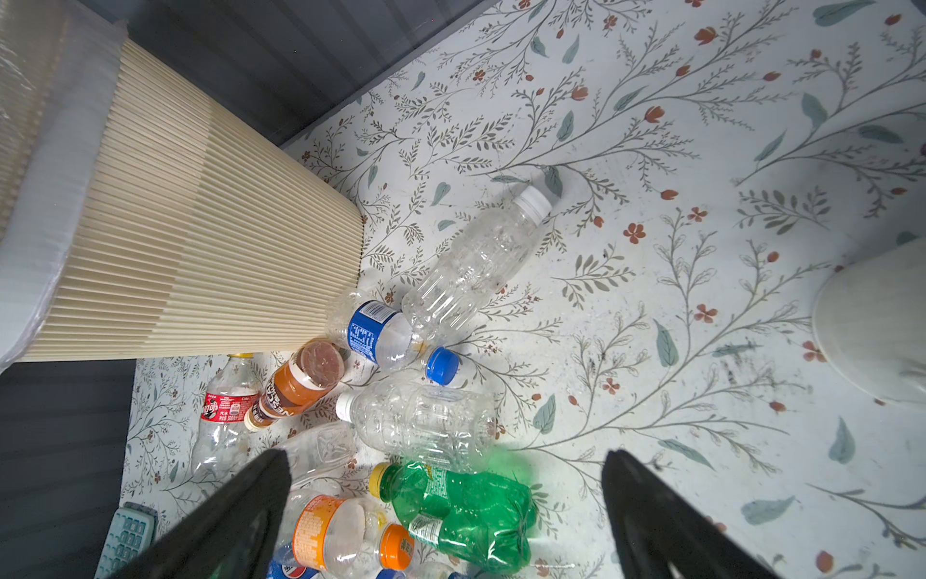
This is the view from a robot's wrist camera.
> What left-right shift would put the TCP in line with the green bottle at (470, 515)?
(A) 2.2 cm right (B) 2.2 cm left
(A) 2.2 cm right
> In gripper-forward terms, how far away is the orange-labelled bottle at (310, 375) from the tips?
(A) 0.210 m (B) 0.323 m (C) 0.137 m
(A) 0.210 m
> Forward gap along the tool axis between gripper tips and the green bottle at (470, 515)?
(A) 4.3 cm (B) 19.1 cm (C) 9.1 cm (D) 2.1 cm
(C) 9.1 cm
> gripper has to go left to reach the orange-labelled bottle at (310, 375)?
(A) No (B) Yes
(B) Yes
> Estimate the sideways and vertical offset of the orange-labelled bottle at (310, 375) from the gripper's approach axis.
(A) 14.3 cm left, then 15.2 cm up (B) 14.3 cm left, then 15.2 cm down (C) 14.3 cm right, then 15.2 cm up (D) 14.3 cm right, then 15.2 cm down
(B) 14.3 cm left, then 15.2 cm down
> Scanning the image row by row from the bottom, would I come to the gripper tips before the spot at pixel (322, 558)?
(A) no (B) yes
(A) no
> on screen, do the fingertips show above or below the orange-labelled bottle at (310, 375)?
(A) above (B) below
(B) below
